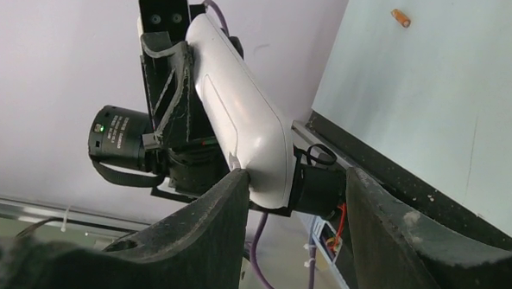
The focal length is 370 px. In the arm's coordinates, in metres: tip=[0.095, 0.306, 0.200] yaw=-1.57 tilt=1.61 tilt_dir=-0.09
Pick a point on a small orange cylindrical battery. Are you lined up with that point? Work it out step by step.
Small orange cylindrical battery: pixel (399, 16)
Where the gripper would land if lowered vertically: (297, 177)
Gap right in the image: about -0.055 m (measured parallel to the ground, though from here the point appears right of the landing spot)
Gap up in the image: about 0.351 m
Image right, in the arm's axes = (cos(yaw), sin(yaw)) = (cos(-1.57), sin(-1.57)) = (0.001, -1.000)
Image up, in the arm's axes = (-sin(yaw), cos(yaw)) = (1.000, 0.001)
Move = gap right * image right + gap up * image up = -0.055 * (0.001, -1.000) + 0.351 * (1.000, 0.001) = (0.351, 0.055) m
New position = tip + move = (0.095, 0.306) + (0.351, 0.055) = (0.446, 0.361) m
Distance to move = sqrt(0.351^2 + 0.055^2) = 0.355 m
Lined up (within 0.02 m)? 0.355 >= 0.02, so no
